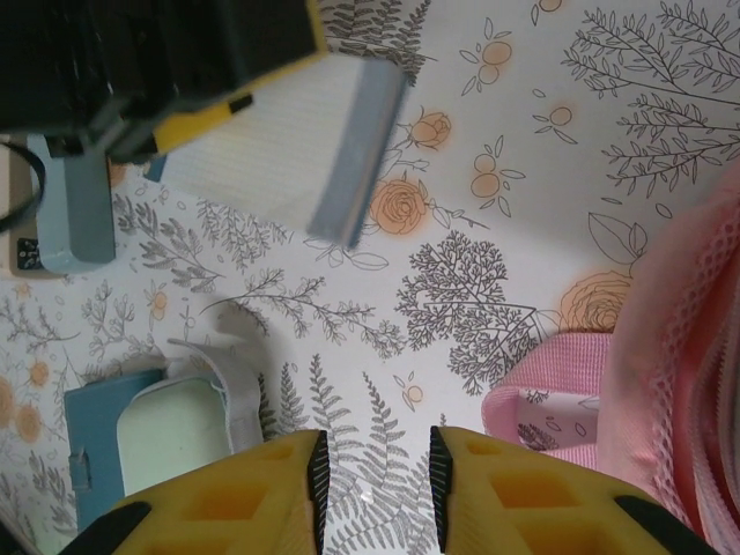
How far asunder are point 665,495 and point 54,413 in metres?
0.370

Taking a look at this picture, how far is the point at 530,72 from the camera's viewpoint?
19.9cm

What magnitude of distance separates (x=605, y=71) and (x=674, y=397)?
13.3 centimetres

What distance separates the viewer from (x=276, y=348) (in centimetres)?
24.6

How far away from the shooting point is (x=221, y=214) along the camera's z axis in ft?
0.875

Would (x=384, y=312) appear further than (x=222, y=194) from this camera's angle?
No

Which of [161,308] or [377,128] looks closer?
[377,128]

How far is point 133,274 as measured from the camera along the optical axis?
295 millimetres

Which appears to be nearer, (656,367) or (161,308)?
(656,367)

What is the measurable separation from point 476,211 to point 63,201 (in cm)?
24.7

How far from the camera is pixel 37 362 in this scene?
333 millimetres

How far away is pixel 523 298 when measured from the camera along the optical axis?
0.642 feet

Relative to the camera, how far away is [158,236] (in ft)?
0.941

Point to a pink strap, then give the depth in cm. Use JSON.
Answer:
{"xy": [557, 361], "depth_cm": 18.8}

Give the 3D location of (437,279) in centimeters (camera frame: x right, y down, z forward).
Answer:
(3.0, 0.1, 21.2)

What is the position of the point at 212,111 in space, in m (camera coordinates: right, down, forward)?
(-0.083, -0.085, 0.230)

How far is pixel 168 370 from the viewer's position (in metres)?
0.278

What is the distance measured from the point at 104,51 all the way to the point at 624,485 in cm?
15.7
